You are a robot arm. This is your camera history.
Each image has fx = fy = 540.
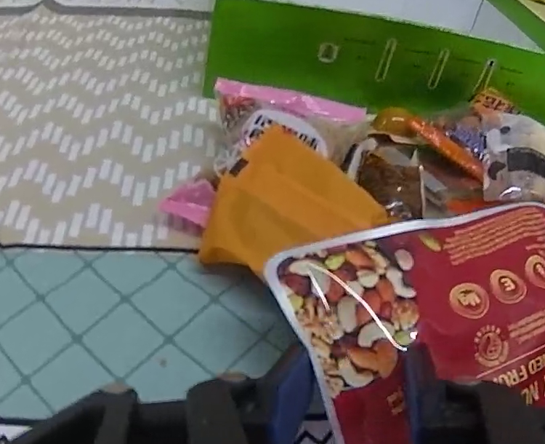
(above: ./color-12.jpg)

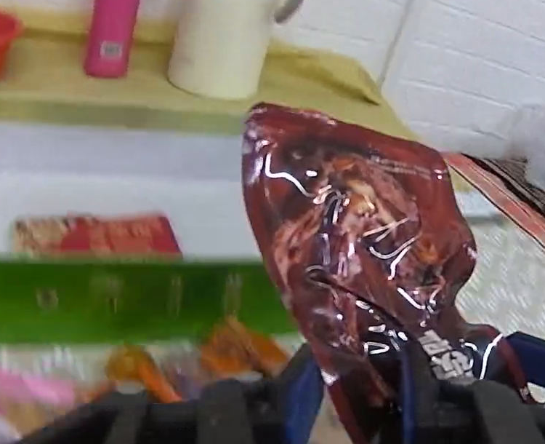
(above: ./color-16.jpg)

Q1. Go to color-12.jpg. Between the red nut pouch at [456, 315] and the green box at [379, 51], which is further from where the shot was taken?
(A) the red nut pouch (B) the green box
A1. B

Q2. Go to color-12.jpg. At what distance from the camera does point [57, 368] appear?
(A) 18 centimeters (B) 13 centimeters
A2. A

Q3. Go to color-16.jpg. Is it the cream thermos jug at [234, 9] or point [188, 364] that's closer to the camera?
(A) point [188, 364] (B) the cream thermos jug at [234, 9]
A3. A

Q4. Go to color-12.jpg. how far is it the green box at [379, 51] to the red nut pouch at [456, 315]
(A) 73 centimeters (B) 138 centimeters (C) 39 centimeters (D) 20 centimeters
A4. D

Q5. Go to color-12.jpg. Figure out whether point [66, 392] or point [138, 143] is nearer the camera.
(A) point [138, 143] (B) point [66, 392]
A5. B

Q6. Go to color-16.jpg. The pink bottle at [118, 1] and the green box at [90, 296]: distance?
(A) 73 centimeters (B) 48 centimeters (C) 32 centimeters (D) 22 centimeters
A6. B

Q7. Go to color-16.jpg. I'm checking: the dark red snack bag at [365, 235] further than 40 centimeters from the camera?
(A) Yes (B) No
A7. B

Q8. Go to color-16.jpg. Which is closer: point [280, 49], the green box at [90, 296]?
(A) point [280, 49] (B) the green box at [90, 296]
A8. B

